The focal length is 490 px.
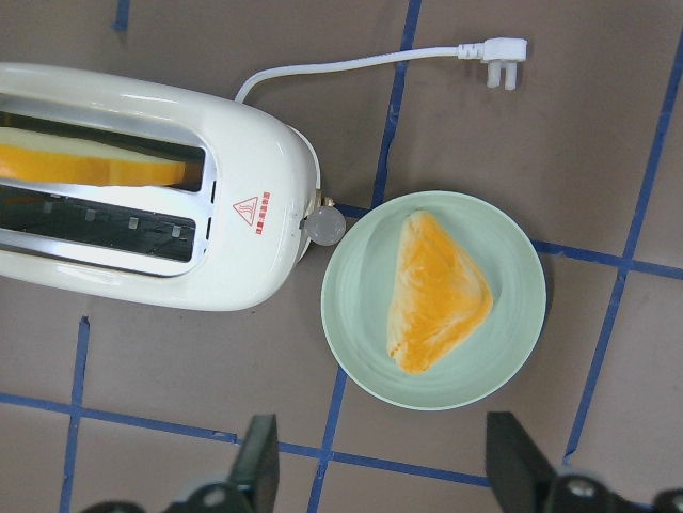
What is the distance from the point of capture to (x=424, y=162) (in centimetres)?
43.6

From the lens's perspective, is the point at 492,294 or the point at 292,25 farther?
the point at 492,294

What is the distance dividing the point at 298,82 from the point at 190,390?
0.300 metres

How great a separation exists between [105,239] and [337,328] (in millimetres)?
212

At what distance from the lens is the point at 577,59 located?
423mm

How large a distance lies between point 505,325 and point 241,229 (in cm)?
27.5

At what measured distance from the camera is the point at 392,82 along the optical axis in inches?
16.72

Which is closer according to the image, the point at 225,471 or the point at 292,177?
the point at 292,177

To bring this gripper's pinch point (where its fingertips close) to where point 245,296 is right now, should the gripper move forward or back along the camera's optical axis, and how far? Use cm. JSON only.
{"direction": "forward", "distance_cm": 13.6}

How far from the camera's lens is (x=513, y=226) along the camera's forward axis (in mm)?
421

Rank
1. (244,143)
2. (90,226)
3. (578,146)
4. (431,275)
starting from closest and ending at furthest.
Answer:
1. (244,143)
2. (90,226)
3. (431,275)
4. (578,146)

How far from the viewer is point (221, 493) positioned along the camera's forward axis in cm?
10.7

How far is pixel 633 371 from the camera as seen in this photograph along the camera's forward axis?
18.49 inches

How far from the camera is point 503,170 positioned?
438 mm

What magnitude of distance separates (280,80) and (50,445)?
0.410 m

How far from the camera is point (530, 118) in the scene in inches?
16.95

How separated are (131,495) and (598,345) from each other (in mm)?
476

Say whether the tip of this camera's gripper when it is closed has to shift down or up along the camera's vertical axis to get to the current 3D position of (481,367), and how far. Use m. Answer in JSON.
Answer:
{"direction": "down", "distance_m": 0.045}

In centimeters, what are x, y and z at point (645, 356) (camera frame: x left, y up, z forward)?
(-28.3, -9.8, 46.7)

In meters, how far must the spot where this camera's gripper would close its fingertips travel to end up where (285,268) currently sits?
0.156

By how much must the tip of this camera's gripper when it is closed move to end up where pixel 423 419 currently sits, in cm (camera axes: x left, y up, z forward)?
(-6.2, -10.0, 31.6)

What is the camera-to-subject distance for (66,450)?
47.9 cm

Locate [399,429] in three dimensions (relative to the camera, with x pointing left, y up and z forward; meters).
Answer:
(-0.050, -0.170, 0.477)

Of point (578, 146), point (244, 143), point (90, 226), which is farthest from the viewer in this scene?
point (578, 146)

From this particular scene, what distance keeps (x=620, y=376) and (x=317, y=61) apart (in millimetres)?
405

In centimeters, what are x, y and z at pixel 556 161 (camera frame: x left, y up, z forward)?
(-18.5, 8.1, 43.7)

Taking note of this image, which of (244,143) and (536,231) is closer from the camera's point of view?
(244,143)
